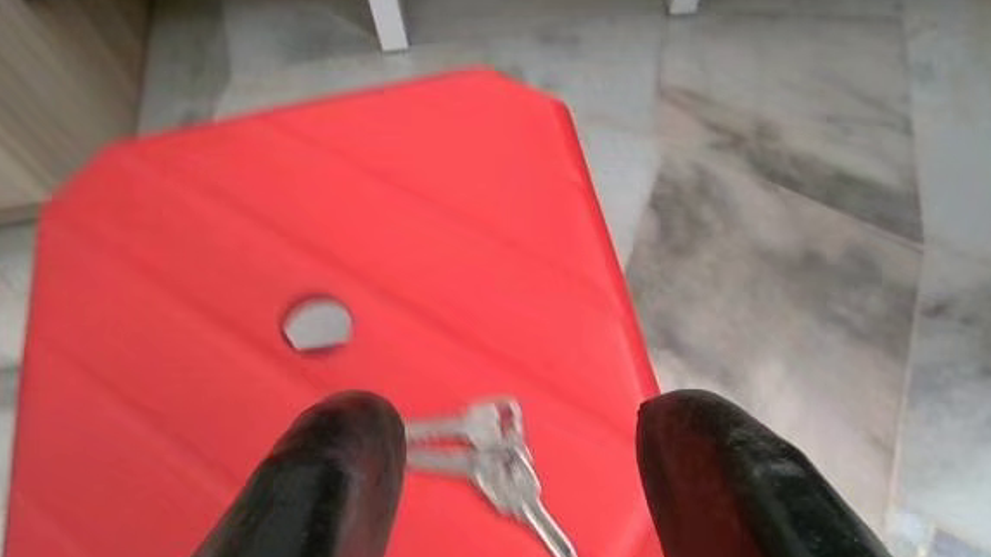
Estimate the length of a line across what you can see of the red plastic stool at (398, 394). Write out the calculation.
Physical size ≈ 26.2 cm
Edges: (20, 421), (653, 377)
Size in the image = sqrt((653 - 20)^2 + (421 - 377)^2) = 635 px
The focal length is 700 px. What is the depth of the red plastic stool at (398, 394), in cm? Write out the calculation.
Depth = focal length * physical size / size in the image = 700 * 26.2 / 635 = 28.9 cm
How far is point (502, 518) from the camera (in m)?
0.253
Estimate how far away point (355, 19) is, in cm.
103.7
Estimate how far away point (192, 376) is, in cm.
29.1
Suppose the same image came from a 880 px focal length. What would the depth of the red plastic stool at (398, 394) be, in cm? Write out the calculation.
Depth = focal length * physical size / size in the image = 880 * 26.2 / 635 = 36.3 cm
